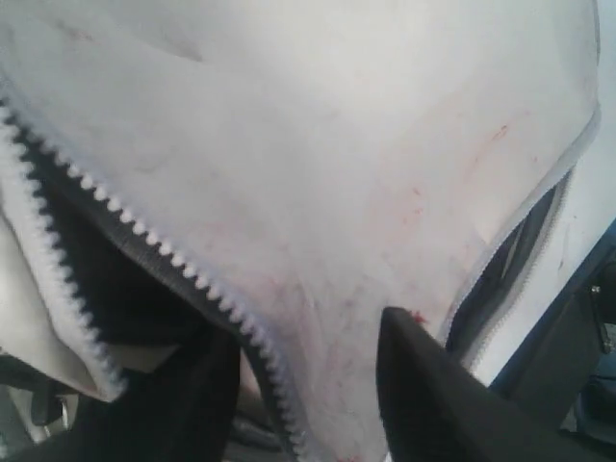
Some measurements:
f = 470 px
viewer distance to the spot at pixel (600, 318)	19.7 inches.
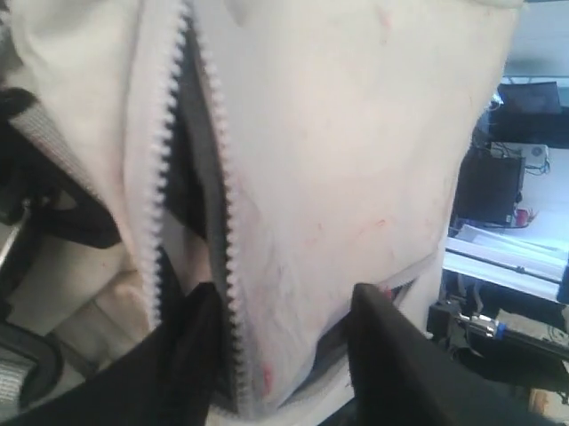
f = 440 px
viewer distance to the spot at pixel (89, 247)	4.8 inches.
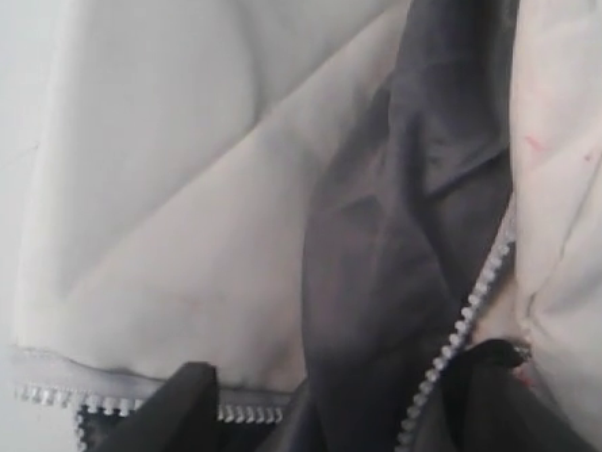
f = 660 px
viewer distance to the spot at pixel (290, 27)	7.1 inches.
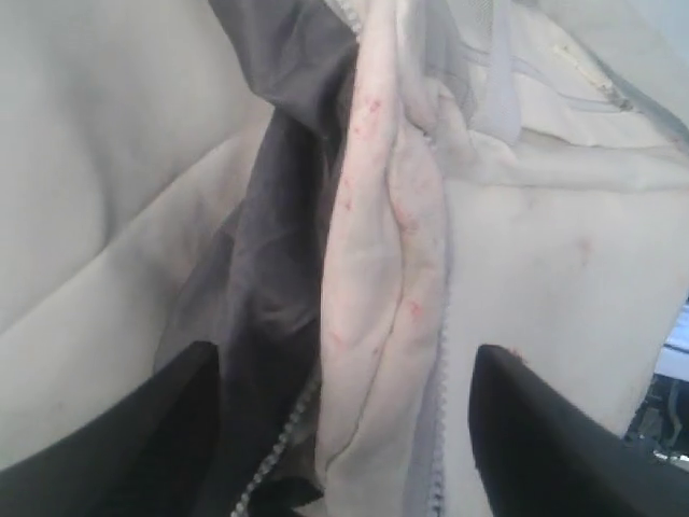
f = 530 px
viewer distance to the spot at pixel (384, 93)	4.9 inches.
